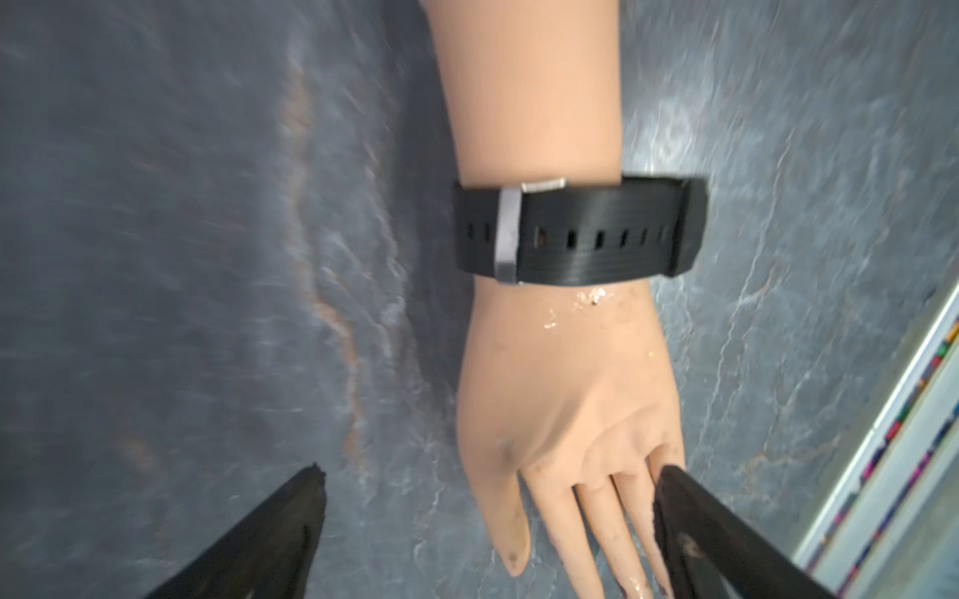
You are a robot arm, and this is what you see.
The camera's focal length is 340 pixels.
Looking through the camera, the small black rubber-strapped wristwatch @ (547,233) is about 8.7 cm away.
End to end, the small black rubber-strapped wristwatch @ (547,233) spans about 7.2 cm.
